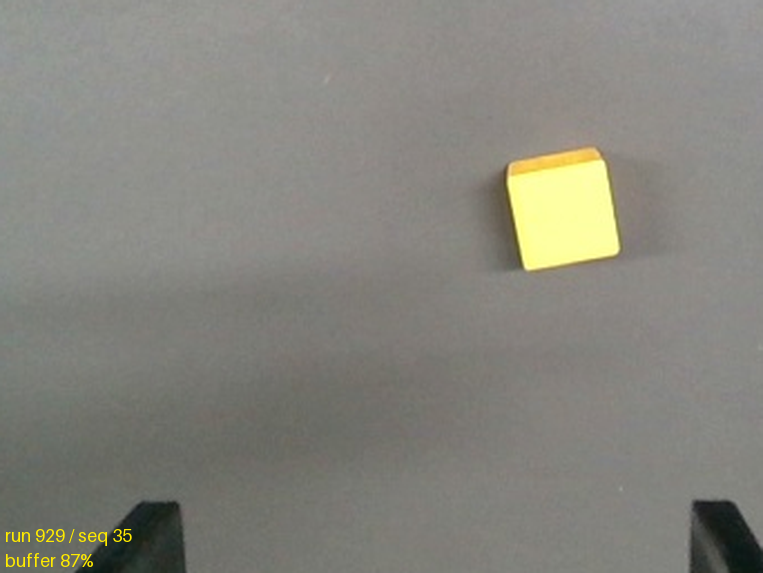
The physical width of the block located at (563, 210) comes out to 0.05 m.
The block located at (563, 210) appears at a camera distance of 0.44 m.
